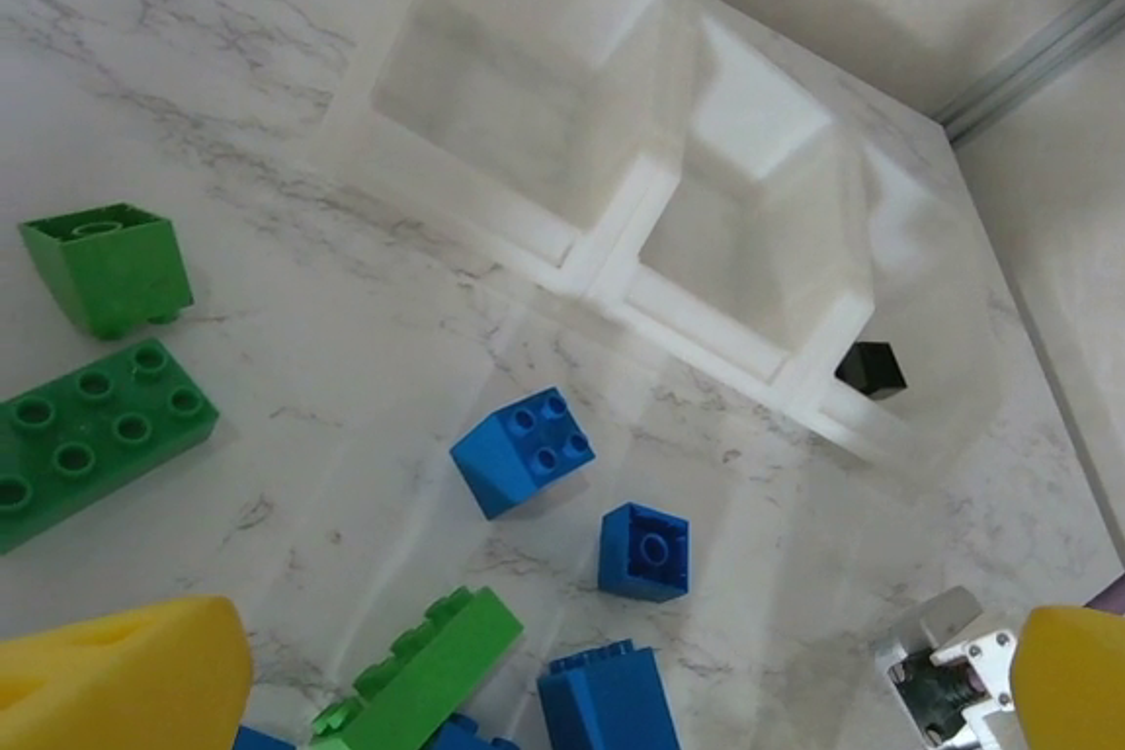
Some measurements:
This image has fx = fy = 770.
Q: If the gripper were directly over the studded blue brick @ [532, 444] but should be over the green lego @ [110, 420], which way should it shift to correct the error, left or right?
A: left
Q: Turn this picture upside down. Is the studded blue brick @ [532, 444] then on the right or left of the green lego @ [110, 420]?
A: left
Q: Suppose the green brick @ [110, 268] gets nudged to the left in the picture; would it end up more centred?
A: no
Q: In a NumPy image array indexed as img[row, col] with row 0 at the top, is the row index of the green brick @ [110, 268] smaller than that of the studded blue brick @ [532, 444]?
A: yes
